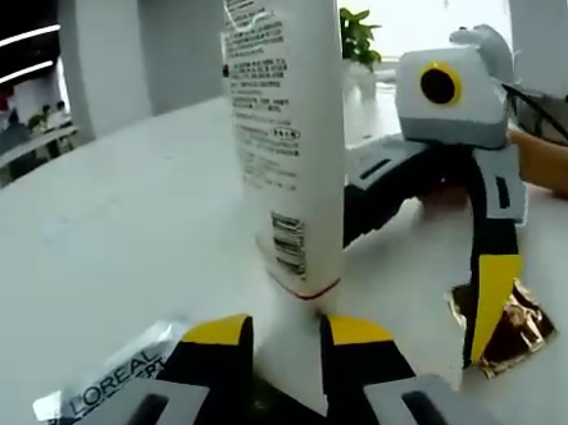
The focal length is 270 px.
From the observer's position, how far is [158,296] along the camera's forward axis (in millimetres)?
163

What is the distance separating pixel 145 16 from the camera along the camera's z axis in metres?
2.722

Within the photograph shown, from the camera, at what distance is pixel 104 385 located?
100 millimetres

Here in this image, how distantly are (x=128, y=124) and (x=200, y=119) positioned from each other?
2.156 metres

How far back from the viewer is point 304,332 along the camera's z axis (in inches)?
5.38

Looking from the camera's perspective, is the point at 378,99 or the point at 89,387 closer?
the point at 89,387

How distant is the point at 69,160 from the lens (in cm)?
56.6

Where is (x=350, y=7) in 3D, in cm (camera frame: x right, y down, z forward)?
(58.2, -173.3, 177.5)

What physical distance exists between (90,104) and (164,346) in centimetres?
269.2

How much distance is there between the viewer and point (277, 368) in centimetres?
11.9

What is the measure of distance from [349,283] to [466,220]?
13.0 cm

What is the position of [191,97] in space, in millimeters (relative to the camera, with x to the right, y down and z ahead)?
(-1158, -1420, 3045)

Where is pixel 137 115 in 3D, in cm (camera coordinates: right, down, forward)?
(-151.1, -97.4, 238.3)

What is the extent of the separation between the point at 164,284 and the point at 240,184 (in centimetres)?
15.8

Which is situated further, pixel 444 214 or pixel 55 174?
pixel 55 174

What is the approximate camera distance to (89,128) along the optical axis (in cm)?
203.4

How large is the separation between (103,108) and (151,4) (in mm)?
1951

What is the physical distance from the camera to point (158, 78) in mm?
3165

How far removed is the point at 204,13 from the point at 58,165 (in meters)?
2.802

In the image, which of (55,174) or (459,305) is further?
(55,174)

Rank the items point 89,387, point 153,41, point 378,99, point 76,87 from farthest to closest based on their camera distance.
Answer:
point 153,41, point 76,87, point 378,99, point 89,387

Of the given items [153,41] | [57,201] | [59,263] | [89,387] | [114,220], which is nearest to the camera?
[89,387]

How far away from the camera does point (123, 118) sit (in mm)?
2253
